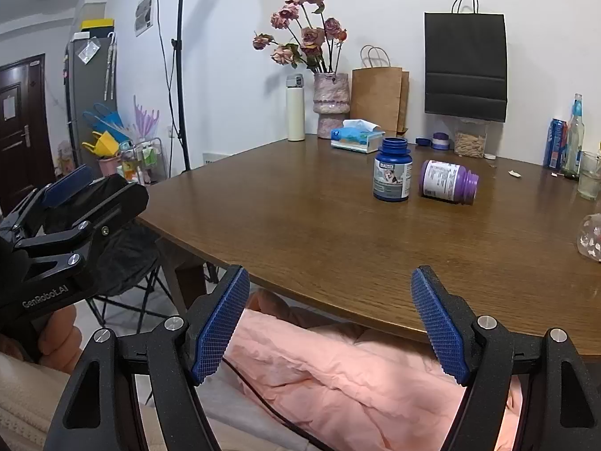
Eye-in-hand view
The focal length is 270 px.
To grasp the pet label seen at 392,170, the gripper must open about 6.2 cm.
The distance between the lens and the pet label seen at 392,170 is 42.8 cm.
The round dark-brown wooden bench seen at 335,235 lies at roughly 35.2 cm from the camera.
